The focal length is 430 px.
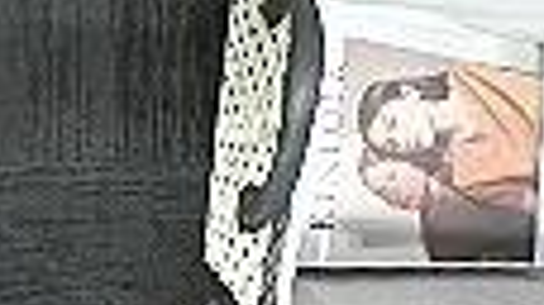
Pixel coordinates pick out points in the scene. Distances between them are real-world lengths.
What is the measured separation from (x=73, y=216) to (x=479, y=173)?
339 mm

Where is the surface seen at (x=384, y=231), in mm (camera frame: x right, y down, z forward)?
(86, 60, 330)

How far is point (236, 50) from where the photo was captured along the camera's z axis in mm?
355

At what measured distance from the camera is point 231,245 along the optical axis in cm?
31.4

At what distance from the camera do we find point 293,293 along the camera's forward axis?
0.277 metres

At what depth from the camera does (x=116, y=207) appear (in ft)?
1.186

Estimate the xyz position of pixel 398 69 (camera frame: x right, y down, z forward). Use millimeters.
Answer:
(99, -65, 334)

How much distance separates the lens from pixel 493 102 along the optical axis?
36.7 cm

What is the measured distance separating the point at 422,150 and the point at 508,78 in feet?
0.366

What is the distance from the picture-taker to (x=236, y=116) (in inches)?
13.35

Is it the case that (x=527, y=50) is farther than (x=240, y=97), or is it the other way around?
(x=527, y=50)

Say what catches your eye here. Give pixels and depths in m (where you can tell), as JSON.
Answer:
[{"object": "black loop handle", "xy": [288, 88]}, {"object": "basket", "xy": [240, 126], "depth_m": 0.328}, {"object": "magazine", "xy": [446, 164], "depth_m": 0.349}]

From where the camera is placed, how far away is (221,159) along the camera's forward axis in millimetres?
363

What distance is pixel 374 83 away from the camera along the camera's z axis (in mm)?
326

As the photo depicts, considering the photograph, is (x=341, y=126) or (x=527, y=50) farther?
(x=527, y=50)

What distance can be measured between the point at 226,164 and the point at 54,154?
13.9 centimetres

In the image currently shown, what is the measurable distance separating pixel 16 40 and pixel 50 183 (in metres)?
0.116
